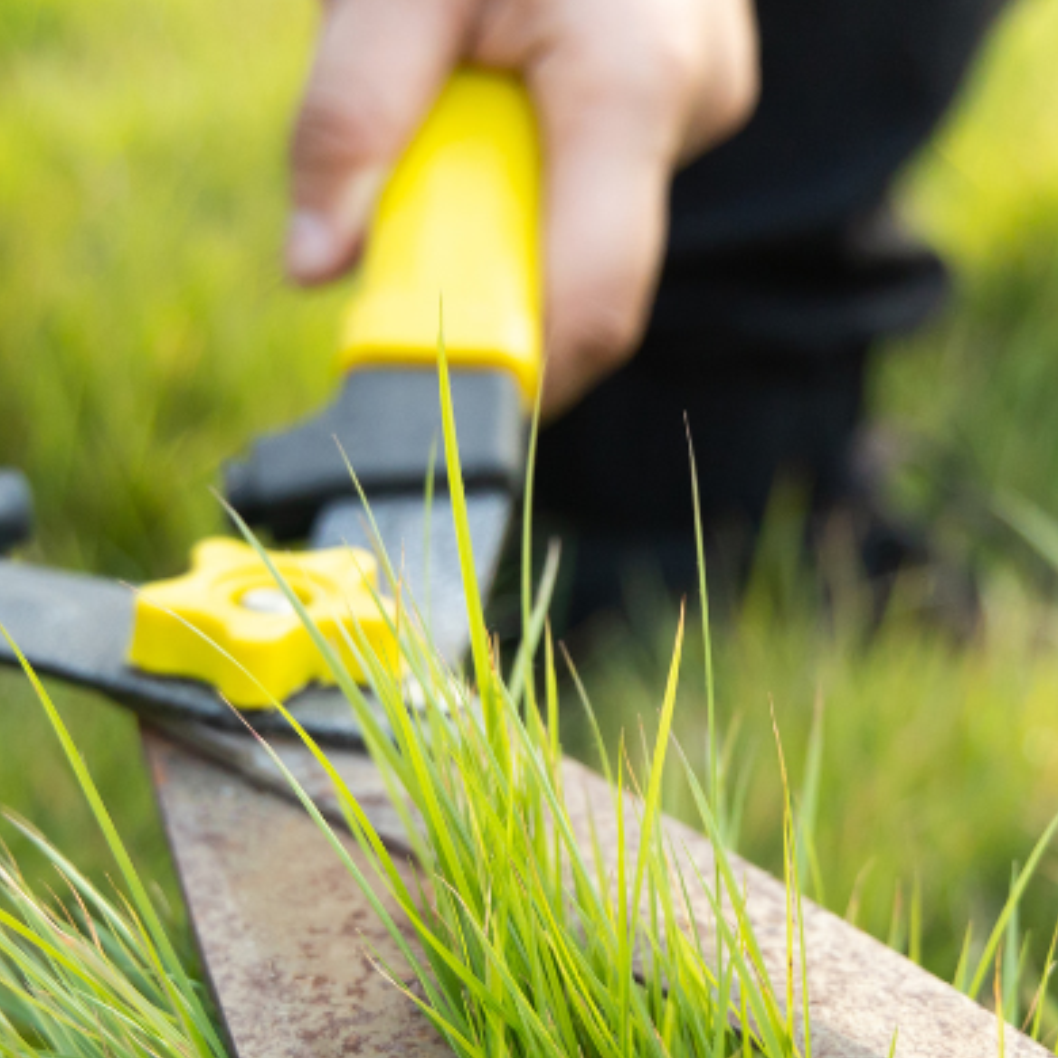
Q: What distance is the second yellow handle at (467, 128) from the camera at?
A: 67.4 centimeters.
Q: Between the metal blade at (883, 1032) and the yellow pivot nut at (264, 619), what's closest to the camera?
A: The metal blade.
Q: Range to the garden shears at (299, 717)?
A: 54.3 centimeters.
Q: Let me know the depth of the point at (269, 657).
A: 53.8 centimeters.
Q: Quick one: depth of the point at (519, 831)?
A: 45.8 centimeters.
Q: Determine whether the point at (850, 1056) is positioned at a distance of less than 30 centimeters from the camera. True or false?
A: False.
